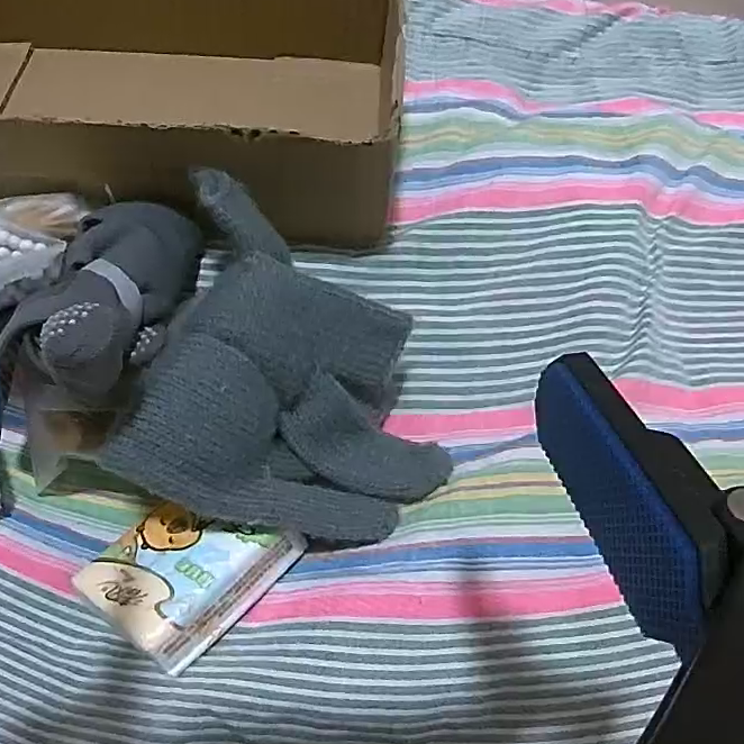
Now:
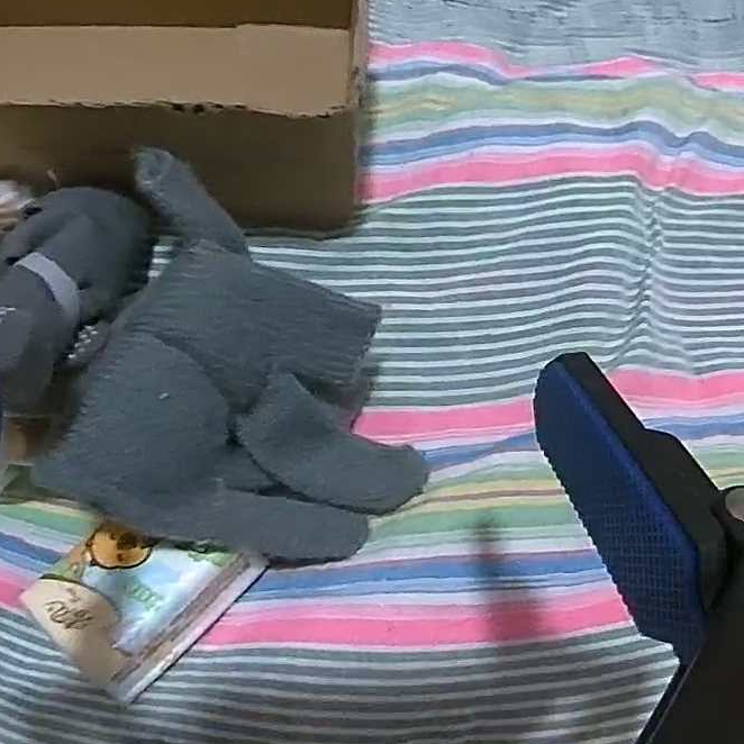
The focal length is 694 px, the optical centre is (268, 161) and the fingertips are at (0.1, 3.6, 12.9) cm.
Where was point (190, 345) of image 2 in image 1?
[246, 346]
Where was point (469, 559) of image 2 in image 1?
[488, 541]
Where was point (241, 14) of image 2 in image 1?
[280, 47]
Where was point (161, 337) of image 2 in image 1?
[220, 338]
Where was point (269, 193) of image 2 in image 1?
[308, 213]
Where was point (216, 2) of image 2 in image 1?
[257, 35]
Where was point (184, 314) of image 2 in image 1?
[239, 318]
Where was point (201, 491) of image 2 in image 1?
[251, 477]
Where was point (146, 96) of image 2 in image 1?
[206, 120]
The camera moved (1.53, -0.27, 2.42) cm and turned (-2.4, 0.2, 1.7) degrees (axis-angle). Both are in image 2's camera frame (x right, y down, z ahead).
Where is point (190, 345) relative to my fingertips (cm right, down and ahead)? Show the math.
Same point in image 1: (246, 346)
Lens distortion: small
With the camera's turn undone = (246, 346) rotated by (2.4, -0.2, -1.7) degrees = (249, 316)
Shift in x = 249 - 190 = 59 px
Pixels from centre = 249 - 268 = -19 px
Depth = (focal length × move right - pixels from centre × move ahead) / shift = (694 × 1.53 - (-19) × 2.42) / 59 = (1061.82 - (-45.98)) / 59 = 1107.8 / 59 = 18.8 cm
Right of the camera = (x - centre x) × depth / focal length = (190 - 268) × 18.8 / 694 = -2.1 cm
Down from the camera = (y - centre y) × depth / focal length = (345 - 161) × 18.8 / 694 = 5.0 cm
From the fingertips = (right, down, depth) - fingertips = (-2.1, 5.0, 18.8) - (0.1, 3.6, 12.9) = (-2.2, 1.4, 5.9) cm
Between the fingers? no
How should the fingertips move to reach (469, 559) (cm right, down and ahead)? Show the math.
Same point in image 1: (488, 541)
Lens distortion: significant, but it mostly cancels in the depth
With the camera's turn undone = (488, 541) rotated by (2.4, -0.2, -1.7) degrees = (491, 497)
Shift in y = 497 - 559 = -62 px
Pixels from centre = 497 - 161 = 336 px
Depth = (focal length × move down - pixels from centre × move ahead) / shift = (694 × (-0.27) - 336 × 2.42) / (-62) = (-187.38 - 813.12) / (-62) = -1000.5 / (-62) = 16.1 cm
Right of the camera ≈ 5.5 cm
Down from the camera ≈ 10.8 cm
From the fingertips = (right, down, depth) - fingertips = (5.5, 10.8, 16.1) - (0.1, 3.6, 12.9) = (5.4, 7.2, 3.2) cm
Between the fingers? no
